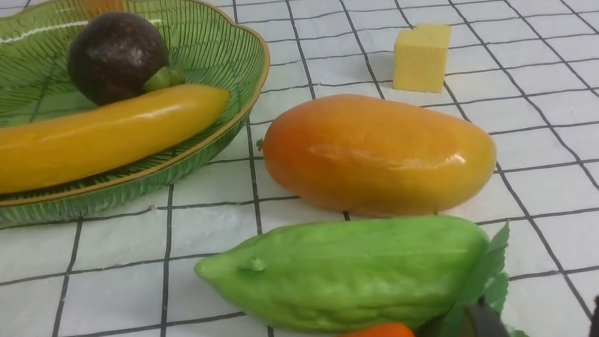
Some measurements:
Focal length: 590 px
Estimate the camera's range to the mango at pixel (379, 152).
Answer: 30.3 cm
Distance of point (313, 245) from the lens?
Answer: 24.8 cm
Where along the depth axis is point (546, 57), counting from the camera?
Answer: 46.7 cm
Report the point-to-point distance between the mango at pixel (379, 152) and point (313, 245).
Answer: 7.7 cm
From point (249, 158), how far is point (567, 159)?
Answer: 19.9 cm
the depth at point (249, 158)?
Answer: 38.0 cm
